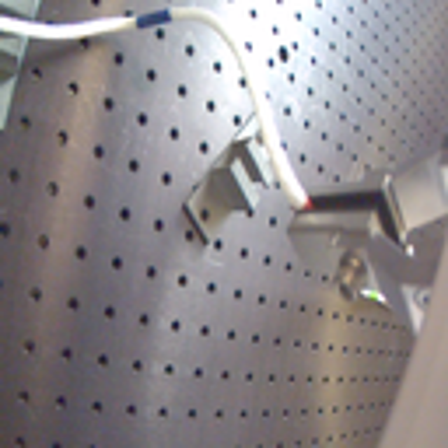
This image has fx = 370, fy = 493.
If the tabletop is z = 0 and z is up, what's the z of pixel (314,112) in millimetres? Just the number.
0
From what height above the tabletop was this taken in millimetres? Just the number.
228
